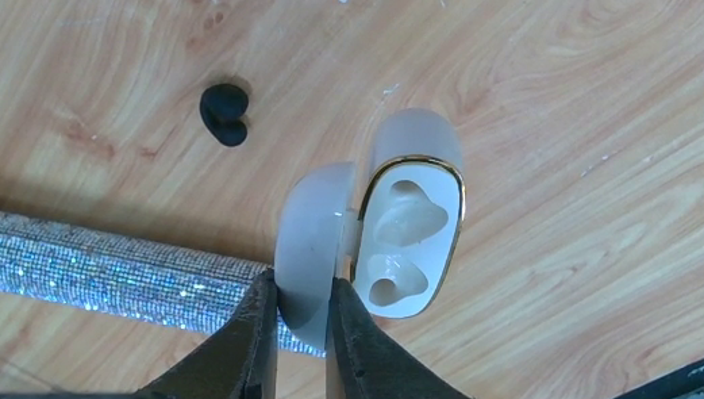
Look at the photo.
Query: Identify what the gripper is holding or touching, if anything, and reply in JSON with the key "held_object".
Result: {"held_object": "lid of an open white earbud case"}
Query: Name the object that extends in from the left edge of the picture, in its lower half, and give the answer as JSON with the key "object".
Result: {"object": "glittery silver rod, possibly a microphone handle"}
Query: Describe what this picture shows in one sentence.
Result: A gripper's dark fingers are at the lid of an open, empty white earbud case with gold trim on a wood-grain surface, near a small black rounded object and a glittery silver rod.
Query: What's the depth to the spot at pixel (608, 288), in centimetres? Answer in a sentence.
Result: The estimated depth of the spot at pixel (608, 288) from the camera is 27.3 cm.
Query: Depth estimate for the glittery silver microphone at (93, 271), please. [centimetres] Answer in a sentence.
Result: The depth of the glittery silver microphone at (93, 271) is 26.2 cm.
